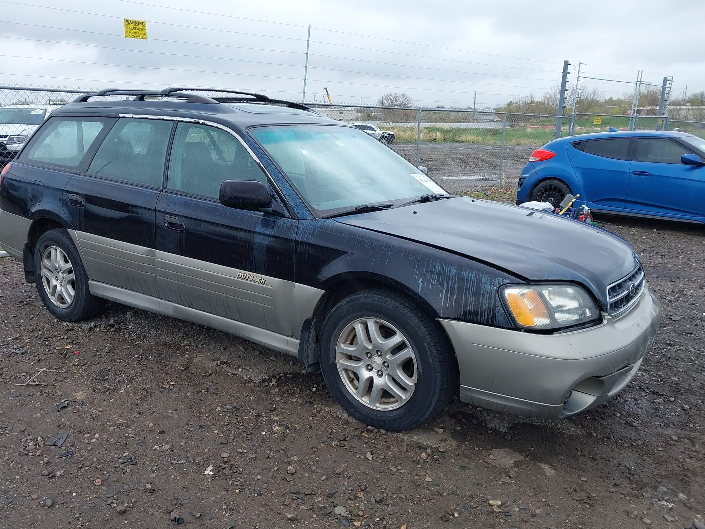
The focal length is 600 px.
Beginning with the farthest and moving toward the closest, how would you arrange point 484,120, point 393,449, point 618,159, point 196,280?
point 484,120
point 618,159
point 196,280
point 393,449

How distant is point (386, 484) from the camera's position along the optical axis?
9.32ft

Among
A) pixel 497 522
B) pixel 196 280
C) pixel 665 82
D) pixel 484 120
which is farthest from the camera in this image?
pixel 665 82

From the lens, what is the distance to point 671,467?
9.92 feet

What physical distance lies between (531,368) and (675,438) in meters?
1.15

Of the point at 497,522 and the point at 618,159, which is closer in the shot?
the point at 497,522

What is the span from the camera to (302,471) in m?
2.93

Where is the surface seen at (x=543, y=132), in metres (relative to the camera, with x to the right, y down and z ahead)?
(4.83, -3.34, 15.44)

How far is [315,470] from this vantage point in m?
2.94

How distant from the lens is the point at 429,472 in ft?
9.63

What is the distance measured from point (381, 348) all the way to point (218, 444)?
997 millimetres

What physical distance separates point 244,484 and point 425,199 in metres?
2.21

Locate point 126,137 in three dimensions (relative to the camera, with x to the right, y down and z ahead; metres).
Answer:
(-1.62, -0.91, 4.29)

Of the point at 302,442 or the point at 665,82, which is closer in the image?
the point at 302,442

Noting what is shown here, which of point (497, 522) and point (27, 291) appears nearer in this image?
point (497, 522)

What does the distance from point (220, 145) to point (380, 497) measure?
7.62ft

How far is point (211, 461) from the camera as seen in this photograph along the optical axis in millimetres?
2992

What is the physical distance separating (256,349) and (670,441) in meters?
2.67

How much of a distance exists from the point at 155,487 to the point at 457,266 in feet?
5.82

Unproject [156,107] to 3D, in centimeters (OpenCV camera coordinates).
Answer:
(-138, -110, 422)

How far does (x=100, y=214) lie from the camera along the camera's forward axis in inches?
167

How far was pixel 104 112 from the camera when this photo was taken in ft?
14.7

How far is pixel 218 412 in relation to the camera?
348 centimetres
